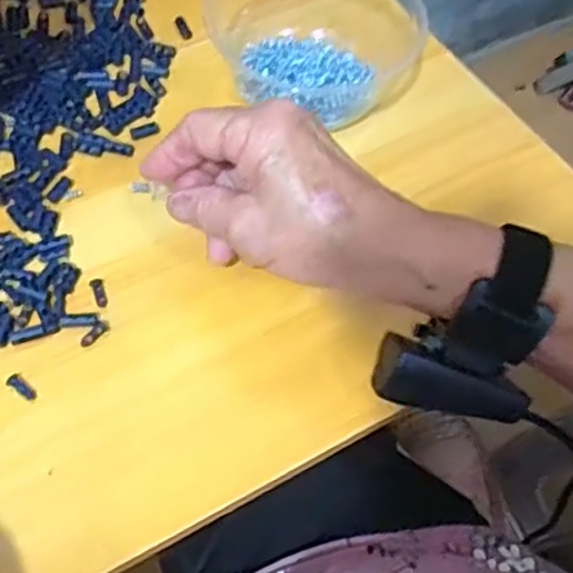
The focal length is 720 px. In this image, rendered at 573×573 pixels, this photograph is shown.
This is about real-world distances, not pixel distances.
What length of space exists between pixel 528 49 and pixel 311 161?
1.090m

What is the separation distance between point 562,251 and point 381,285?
7.7 centimetres

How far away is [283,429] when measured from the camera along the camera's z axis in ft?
1.288

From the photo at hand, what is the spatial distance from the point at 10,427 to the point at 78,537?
6.5 centimetres

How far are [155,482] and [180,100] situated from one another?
0.256 metres

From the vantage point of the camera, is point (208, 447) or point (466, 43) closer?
point (208, 447)

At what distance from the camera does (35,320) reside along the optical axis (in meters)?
0.387

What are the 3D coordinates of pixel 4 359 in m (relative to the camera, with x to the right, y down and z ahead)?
(-0.151, 0.039, 0.372)

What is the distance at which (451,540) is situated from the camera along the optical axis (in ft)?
1.285

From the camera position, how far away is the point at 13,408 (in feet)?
1.178

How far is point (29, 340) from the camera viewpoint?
378 millimetres

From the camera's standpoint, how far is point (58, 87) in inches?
18.92

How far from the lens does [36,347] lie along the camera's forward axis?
1.236ft

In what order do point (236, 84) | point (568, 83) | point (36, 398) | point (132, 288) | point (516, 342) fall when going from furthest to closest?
1. point (568, 83)
2. point (236, 84)
3. point (132, 288)
4. point (36, 398)
5. point (516, 342)

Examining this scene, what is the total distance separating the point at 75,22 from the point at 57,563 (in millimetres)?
377

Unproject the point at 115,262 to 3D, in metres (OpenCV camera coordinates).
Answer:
(-0.099, -0.014, 0.412)

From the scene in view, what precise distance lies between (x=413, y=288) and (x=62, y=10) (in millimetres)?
363

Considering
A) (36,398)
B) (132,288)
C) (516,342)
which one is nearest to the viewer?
(516,342)

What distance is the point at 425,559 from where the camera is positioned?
35.0cm

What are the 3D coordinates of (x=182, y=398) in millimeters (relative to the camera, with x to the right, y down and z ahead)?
(-57, 61, 387)

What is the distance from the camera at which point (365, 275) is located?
1.066ft

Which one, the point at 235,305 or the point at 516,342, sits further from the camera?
the point at 235,305

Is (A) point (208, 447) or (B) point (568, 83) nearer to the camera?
(A) point (208, 447)
